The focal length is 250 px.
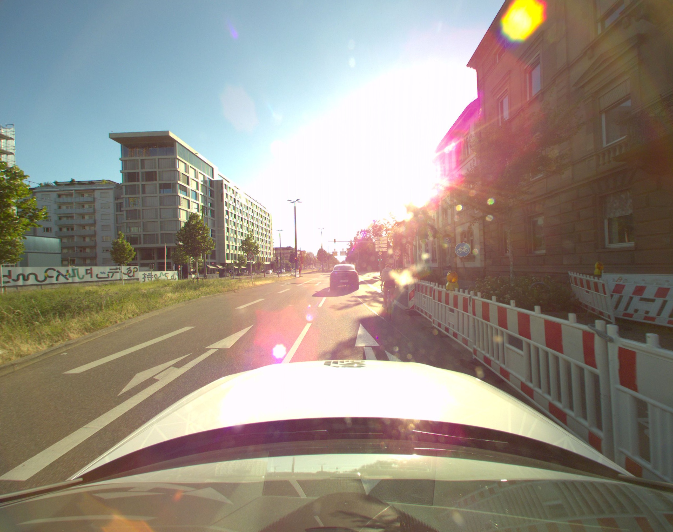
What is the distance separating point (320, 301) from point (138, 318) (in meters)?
6.29

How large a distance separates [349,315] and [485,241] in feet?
43.8

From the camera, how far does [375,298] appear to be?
11.9m

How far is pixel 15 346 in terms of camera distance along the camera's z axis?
4784 millimetres

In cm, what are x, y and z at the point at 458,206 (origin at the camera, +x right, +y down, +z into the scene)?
(454, -223, 975)

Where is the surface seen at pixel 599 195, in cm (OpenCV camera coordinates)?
(955, -250, 931)

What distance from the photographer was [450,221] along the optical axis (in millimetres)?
22624

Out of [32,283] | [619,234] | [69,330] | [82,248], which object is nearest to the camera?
[69,330]

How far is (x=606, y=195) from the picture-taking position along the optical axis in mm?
9157

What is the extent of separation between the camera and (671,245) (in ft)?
23.8

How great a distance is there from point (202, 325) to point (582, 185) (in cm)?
1432

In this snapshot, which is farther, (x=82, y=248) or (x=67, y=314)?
(x=82, y=248)

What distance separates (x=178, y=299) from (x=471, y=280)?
18663 millimetres

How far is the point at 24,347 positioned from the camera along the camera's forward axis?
4695 millimetres

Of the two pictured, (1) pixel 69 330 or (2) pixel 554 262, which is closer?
(1) pixel 69 330

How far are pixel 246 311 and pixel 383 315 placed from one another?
4813mm

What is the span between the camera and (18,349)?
4.53m

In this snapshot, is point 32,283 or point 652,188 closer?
point 652,188

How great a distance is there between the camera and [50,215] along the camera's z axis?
868cm

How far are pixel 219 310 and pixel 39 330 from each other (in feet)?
13.8

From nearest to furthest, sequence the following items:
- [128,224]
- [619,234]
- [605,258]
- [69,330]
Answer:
1. [69,330]
2. [605,258]
3. [619,234]
4. [128,224]

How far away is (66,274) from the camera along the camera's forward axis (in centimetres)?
3267

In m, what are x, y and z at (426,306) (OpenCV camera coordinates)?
(2.29, 1.11, 6.76)
